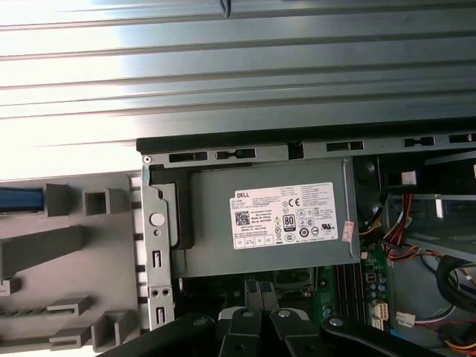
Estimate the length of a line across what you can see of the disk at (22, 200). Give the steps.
Physical size ≈ 2.4 cm
Endpoints: (22, 188), (22, 211)
Size in pixels = 211 - 188 = 23 px
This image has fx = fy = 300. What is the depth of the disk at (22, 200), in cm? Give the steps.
Depth = focal length * physical size / size in pixels = 300 * 2.4 / 23 = 31.3 cm
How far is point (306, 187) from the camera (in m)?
0.219
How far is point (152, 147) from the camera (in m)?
0.204
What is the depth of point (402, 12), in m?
0.392
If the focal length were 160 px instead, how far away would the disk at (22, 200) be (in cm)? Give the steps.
Depth = focal length * physical size / size in pixels = 160 * 2.4 / 23 = 16.7 cm
